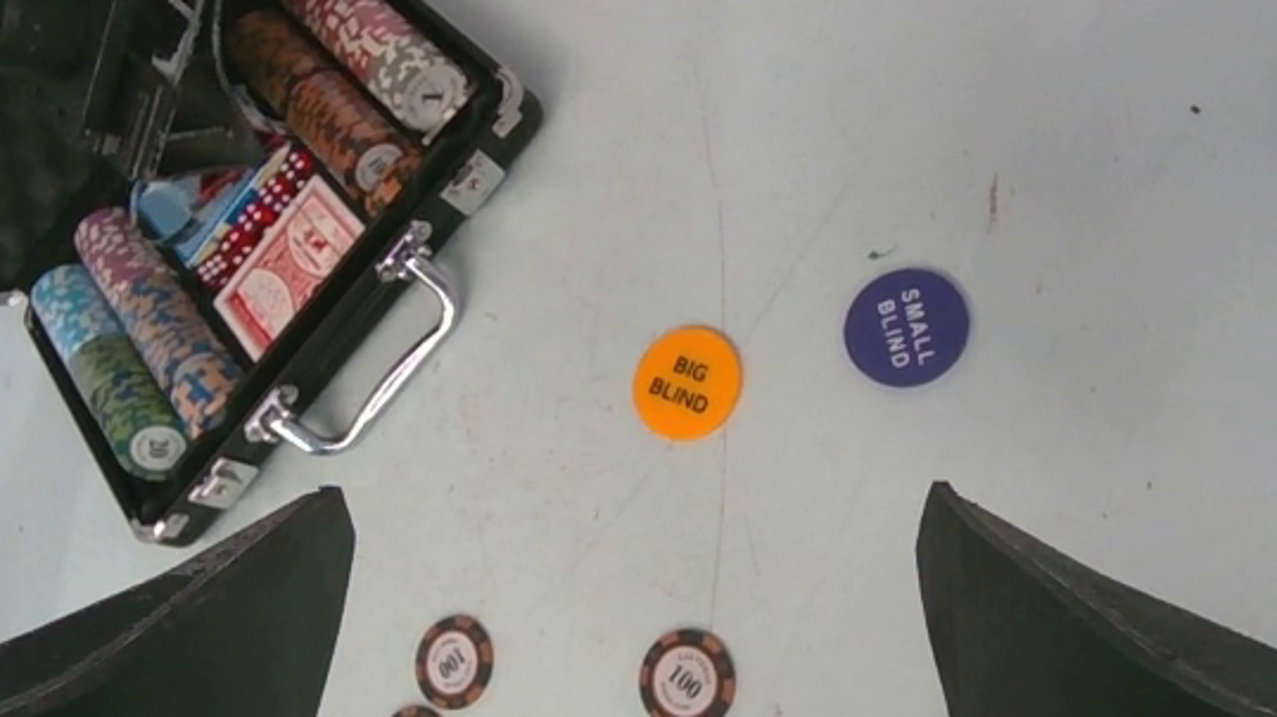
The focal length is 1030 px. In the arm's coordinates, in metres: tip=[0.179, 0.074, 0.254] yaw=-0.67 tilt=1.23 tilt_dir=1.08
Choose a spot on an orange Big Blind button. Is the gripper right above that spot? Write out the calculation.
Orange Big Blind button: at (691, 366)
Going straight down, the gripper lands at: (954, 633)
Offset right in the image ≈ -0.099 m
Offset up in the image ≈ 0.114 m
Image right, in the arm's axes = (cos(yaw), sin(yaw)) = (cos(-0.67), sin(-0.67)) = (0.784, -0.621)
Image up, in the arm's axes = (-sin(yaw), cos(yaw)) = (0.621, 0.784)
Move = offset right · image right + offset up · image up = -0.099 · (0.784, -0.621) + 0.114 · (0.621, 0.784) = (-0.007, 0.151) m
Goal = tip + move = (0.179, 0.074) + (-0.007, 0.151) = (0.172, 0.225) m
Distance to move = √((-0.007)² + 0.151²) = 0.151 m
Lined up (within 0.02 m)? 0.151 ≥ 0.02, so no
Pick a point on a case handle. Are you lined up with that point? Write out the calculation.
Case handle: at (411, 259)
Going straight down, the gripper lands at: (954, 633)
Offset right in the image ≈ -0.232 m
Offset up in the image ≈ 0.180 m
Image right, in the arm's axes = (cos(yaw), sin(yaw)) = (cos(-0.67), sin(-0.67)) = (0.784, -0.621)
Image up, in the arm's axes = (-sin(yaw), cos(yaw)) = (0.621, 0.784)
Move = offset right · image right + offset up · image up = -0.232 · (0.784, -0.621) + 0.180 · (0.621, 0.784) = (-0.070, 0.285) m
Goal = tip + move = (0.179, 0.074) + (-0.070, 0.285) = (0.109, 0.359) m
Distance to move = √((-0.070)² + 0.285²) = 0.293 m
Lined up (within 0.02 m)? 0.293 ≥ 0.02, so no
